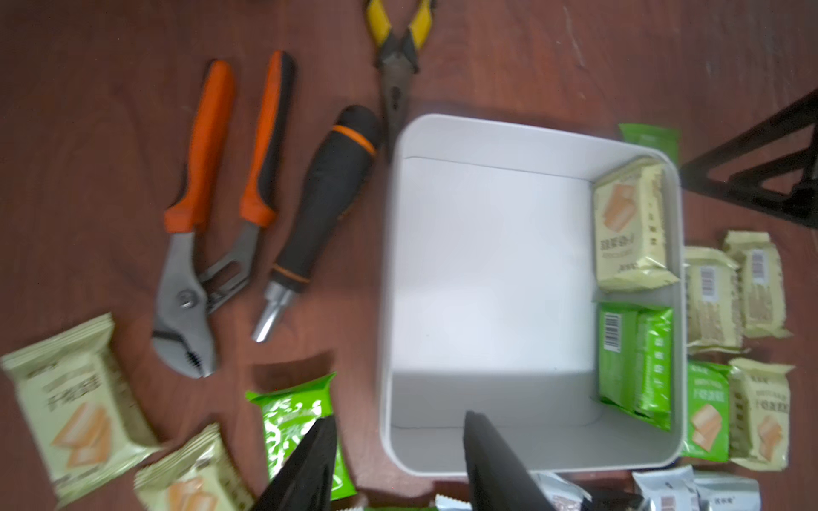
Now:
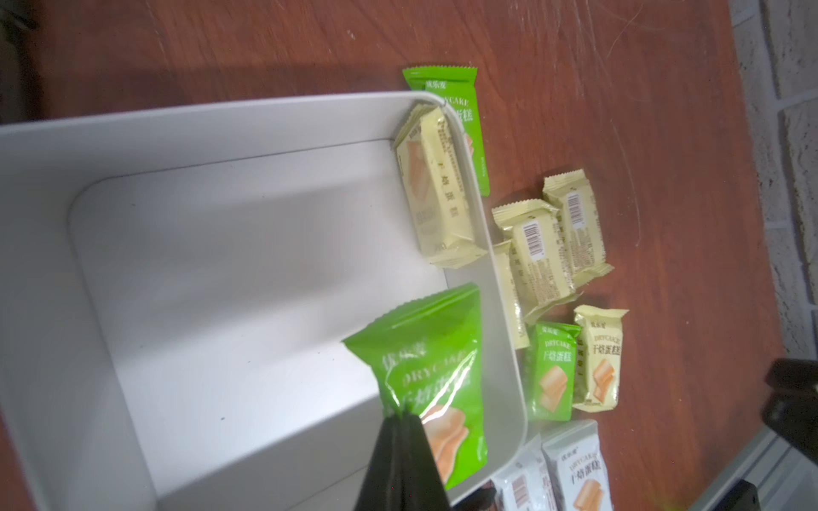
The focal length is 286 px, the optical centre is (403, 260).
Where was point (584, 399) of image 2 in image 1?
[748, 455]
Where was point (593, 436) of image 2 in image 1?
[754, 494]
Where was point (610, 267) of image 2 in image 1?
[787, 333]
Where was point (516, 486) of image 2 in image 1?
[665, 504]
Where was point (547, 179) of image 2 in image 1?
[731, 232]
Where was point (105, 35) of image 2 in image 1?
[444, 80]
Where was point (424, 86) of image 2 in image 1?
[639, 138]
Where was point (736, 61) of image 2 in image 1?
out of view
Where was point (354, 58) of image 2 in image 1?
[581, 112]
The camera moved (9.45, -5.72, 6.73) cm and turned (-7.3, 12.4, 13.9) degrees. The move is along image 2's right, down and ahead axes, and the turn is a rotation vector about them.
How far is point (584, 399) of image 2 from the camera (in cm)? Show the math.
Same point in image 1: (748, 455)
Lens distortion: small, but non-square pixels can throw off triangulation
Depth by eye: about 22.4 cm
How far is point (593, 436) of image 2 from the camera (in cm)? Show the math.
Same point in image 1: (754, 494)
Lens distortion: small, but non-square pixels can throw off triangulation
Depth by eye: about 22.7 cm
